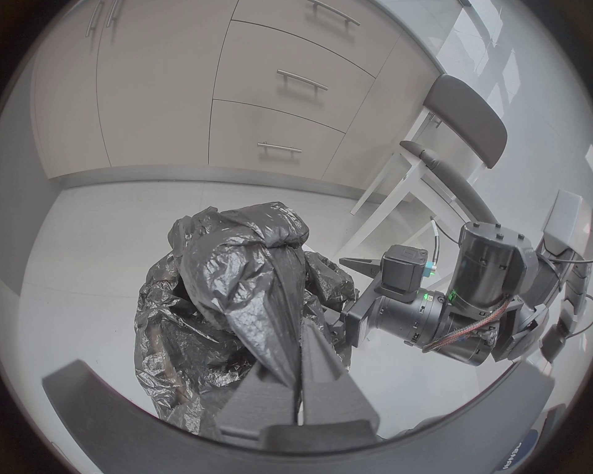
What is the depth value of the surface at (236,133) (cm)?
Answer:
42.5
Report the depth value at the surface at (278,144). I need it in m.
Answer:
0.497
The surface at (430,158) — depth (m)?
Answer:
0.237
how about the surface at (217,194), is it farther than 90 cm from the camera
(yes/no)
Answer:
no
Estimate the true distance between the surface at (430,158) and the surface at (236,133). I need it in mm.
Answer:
516
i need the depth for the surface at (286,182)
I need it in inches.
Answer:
28.0
